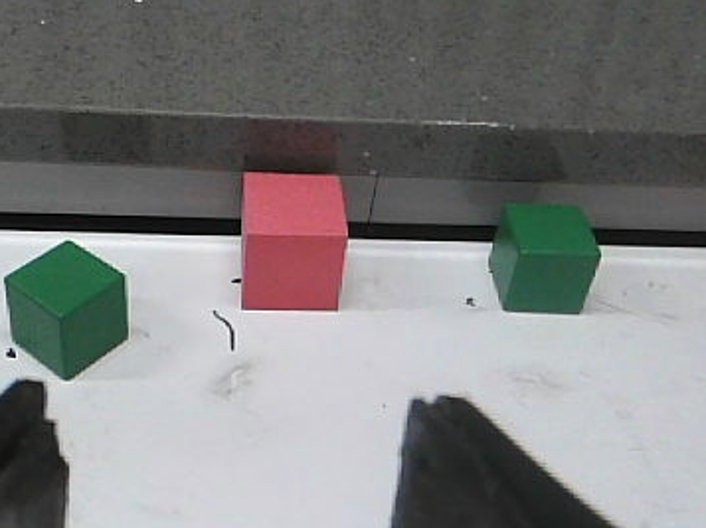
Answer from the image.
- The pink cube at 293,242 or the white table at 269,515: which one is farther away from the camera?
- the pink cube
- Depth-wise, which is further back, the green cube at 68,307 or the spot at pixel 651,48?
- the spot at pixel 651,48
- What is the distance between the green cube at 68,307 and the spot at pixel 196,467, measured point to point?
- 0.108 metres
